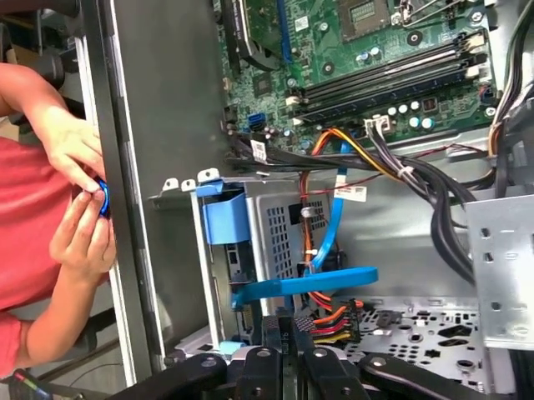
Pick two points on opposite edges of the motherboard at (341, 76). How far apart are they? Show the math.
True size ≈ 25.2 cm
Edge pixels: (224, 76), (492, 76)
Apparent size = 492 − 224 = 268 px
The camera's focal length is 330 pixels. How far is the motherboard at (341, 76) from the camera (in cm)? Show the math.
Distance = focal length × true size ÷ apparent size = 330 × 25.2 ÷ 268 = 31.0 cm
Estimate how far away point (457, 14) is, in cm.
25.4
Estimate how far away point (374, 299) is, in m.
0.319
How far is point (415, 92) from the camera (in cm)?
26.0
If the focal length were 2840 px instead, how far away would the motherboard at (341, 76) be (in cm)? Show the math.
Distance = focal length × true size ÷ apparent size = 2840 × 25.2 ÷ 268 = 267.0 cm
